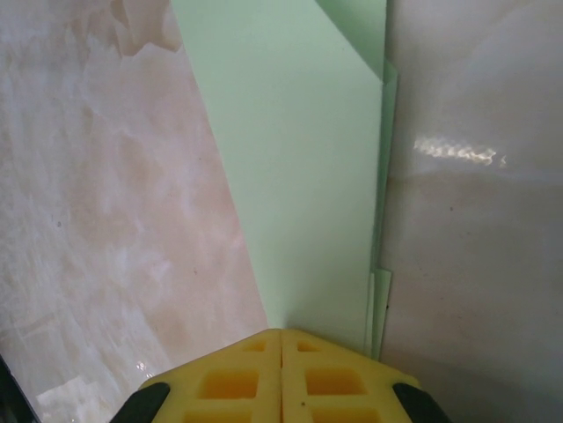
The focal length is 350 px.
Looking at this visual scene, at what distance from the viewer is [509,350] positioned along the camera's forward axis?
6.2 cm

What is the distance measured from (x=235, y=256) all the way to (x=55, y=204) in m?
0.14

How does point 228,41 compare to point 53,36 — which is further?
point 53,36

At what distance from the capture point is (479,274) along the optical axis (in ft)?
0.21

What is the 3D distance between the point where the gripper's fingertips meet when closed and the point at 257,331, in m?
0.01

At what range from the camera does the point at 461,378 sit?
0.07 meters

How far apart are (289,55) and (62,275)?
183mm

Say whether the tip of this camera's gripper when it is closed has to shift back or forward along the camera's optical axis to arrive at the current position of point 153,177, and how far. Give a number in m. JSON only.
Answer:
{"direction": "forward", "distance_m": 0.031}

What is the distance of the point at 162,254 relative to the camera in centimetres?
12.7

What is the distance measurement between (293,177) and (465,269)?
4.2 cm

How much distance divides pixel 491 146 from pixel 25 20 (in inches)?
8.87

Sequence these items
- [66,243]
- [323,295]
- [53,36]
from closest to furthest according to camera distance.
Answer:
[323,295]
[53,36]
[66,243]

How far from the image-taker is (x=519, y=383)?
6.2 cm

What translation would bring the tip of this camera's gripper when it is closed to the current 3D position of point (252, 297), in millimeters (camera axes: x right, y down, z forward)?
(-9, -11, 7)

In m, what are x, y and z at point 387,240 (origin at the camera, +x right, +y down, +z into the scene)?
(0.022, 0.005, 0.073)

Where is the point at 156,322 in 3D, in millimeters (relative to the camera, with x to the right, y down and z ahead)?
(-50, 43, 136)

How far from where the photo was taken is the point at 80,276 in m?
0.18

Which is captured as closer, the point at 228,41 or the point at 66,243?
the point at 228,41

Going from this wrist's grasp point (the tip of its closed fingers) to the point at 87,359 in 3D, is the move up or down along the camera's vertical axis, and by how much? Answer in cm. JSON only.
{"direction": "down", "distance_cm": 4.3}

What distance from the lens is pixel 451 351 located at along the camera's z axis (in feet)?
0.22

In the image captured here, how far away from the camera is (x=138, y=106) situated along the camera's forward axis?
12.4 cm

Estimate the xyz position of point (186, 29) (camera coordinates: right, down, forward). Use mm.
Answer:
(-29, -55, 102)

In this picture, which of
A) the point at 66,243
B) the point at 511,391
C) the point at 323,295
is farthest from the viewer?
the point at 66,243

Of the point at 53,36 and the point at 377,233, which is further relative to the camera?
the point at 53,36

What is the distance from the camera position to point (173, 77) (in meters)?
0.11

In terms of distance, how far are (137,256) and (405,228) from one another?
0.354 ft
